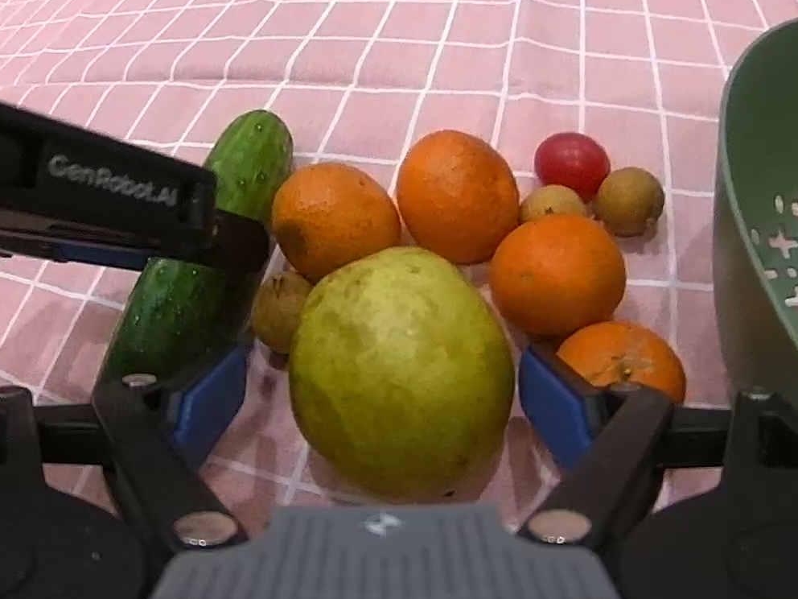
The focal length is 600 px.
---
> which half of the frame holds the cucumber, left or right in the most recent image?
left
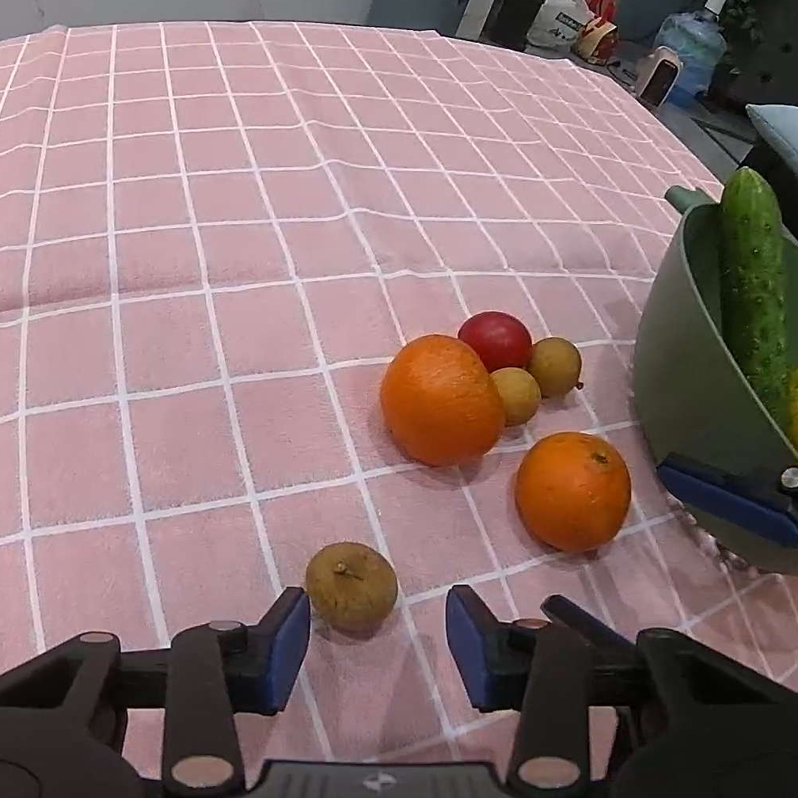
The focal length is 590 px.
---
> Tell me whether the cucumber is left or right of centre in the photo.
right
